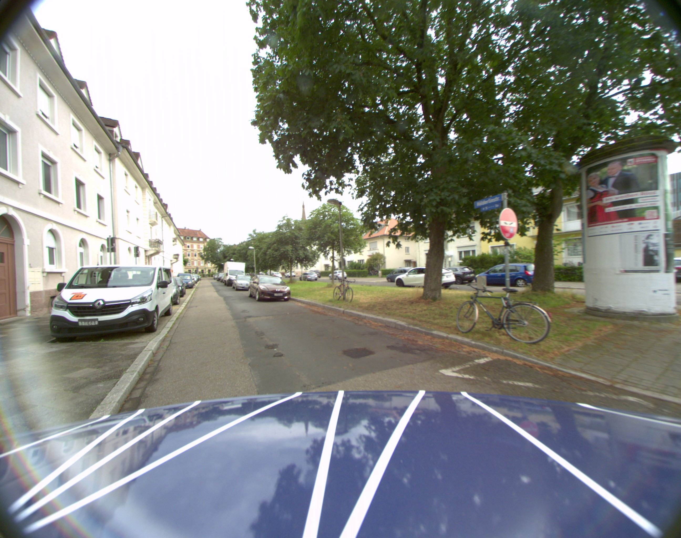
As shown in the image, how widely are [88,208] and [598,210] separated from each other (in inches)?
840

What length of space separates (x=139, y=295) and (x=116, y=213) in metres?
15.0

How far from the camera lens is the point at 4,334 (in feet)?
22.3

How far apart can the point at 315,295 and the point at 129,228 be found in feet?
54.9

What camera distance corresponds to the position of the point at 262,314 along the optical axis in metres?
9.56

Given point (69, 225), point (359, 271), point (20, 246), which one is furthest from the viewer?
point (359, 271)

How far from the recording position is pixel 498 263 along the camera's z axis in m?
22.1

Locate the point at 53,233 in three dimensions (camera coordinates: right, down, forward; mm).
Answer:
(-12077, -1601, 10003)

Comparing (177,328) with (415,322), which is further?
(177,328)

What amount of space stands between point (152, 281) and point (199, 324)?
2037 millimetres

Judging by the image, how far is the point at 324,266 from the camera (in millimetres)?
63338

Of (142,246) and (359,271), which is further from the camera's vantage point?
(359,271)

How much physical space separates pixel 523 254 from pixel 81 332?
25896 mm

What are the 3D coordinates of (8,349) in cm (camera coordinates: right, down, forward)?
(-764, 177, 548)

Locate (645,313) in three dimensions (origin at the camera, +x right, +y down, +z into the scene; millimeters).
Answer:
(6555, 906, 5165)

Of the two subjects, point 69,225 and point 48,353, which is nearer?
point 48,353

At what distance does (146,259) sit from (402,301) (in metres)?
26.4

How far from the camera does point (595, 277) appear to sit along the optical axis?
5779 millimetres

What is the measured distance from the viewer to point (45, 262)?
30.8 feet

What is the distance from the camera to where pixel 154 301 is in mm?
6902

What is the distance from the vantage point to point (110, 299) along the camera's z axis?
5866mm

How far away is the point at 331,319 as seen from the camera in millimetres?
8389

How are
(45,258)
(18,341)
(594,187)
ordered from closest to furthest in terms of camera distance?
(594,187), (18,341), (45,258)
